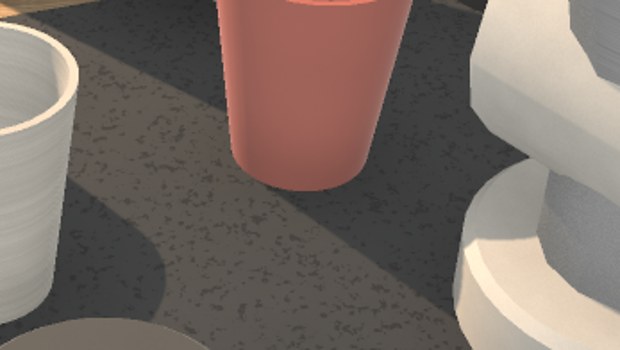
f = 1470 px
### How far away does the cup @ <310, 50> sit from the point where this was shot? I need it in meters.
Around 0.545 meters

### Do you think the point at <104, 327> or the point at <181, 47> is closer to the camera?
The point at <104, 327>

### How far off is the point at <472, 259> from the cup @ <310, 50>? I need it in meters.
Around 0.098 meters

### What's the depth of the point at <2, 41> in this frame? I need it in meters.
Around 0.515 meters

